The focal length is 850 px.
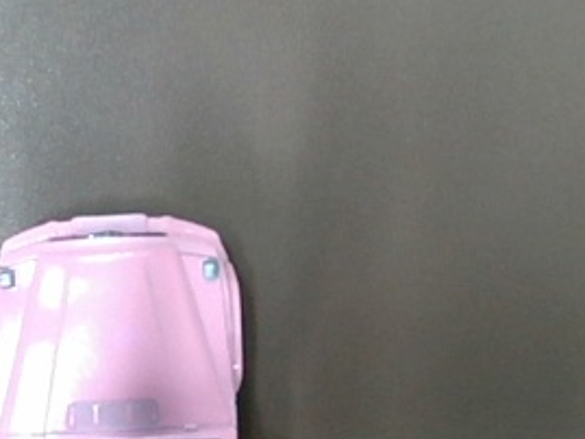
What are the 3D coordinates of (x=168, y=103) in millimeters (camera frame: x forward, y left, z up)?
(183, 27, 25)

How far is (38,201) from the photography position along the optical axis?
17.8 cm

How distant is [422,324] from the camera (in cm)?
19.3

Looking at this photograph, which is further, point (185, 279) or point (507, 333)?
point (507, 333)

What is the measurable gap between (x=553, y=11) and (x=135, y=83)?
9.5 cm

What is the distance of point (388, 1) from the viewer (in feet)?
0.631

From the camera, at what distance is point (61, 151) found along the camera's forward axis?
179 millimetres

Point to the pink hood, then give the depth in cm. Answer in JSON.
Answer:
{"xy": [114, 342], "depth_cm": 15.2}

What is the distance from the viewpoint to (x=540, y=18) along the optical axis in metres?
0.198

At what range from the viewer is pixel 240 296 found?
18.6 centimetres

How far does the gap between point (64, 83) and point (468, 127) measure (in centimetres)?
9.0

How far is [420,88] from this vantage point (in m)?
0.193

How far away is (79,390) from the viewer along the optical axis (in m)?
0.149

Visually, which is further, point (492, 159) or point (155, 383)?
point (492, 159)

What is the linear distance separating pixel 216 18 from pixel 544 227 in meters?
0.087

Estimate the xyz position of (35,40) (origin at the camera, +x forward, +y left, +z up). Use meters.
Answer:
(0.178, 0.056, 0.039)

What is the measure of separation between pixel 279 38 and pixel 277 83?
10mm
